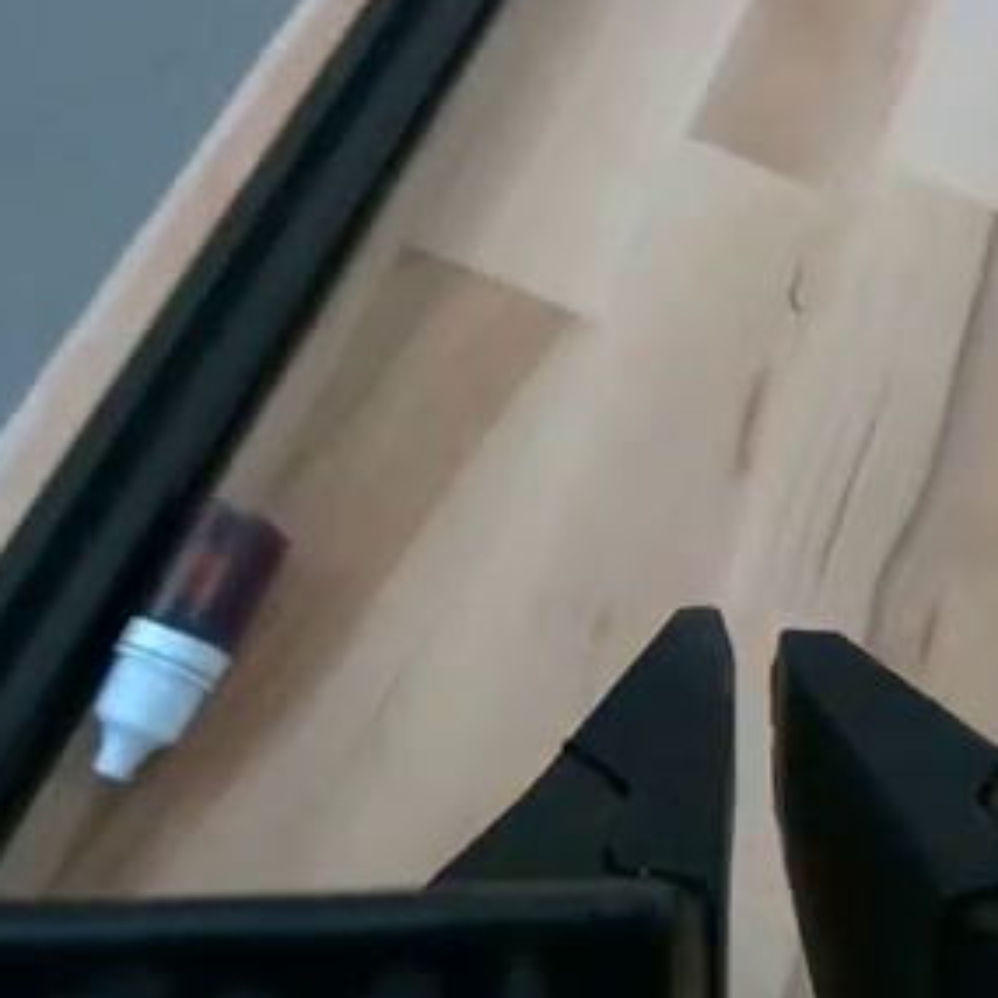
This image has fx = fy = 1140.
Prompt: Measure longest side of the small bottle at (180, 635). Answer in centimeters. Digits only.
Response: 5.0

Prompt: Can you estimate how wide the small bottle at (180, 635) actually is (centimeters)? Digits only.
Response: 1.7

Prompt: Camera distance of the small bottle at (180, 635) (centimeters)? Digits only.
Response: 19.1

